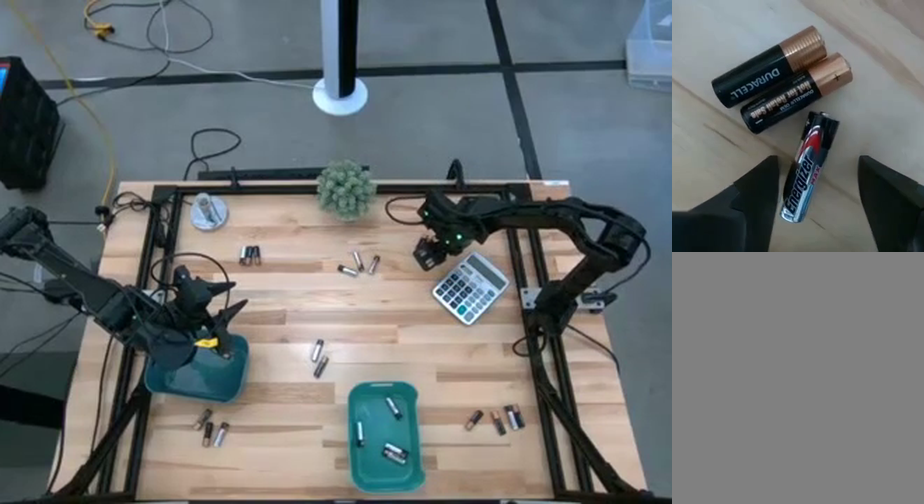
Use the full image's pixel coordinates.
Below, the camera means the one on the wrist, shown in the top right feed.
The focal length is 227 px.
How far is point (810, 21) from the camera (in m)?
0.096
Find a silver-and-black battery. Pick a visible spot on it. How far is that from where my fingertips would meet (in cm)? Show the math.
Where the fingertips would meet: pixel (818, 165), depth ≈ 10.9 cm
Silver-and-black battery: pixel (806, 171), depth ≈ 9.6 cm
Ahead = object depth − fingertip depth = 9.6 − 10.9 = -1.3 cm
Right of the fingertips ≈ -0.6 cm
Down from the fingertips ≈ 0.0 cm
Straight-line distance = √(ahead² + right² + down²) = √((-1.3)² + (-0.6)² + 0.0²) = 1.4 cm
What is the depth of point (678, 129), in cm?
10.2
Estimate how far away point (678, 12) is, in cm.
9.5
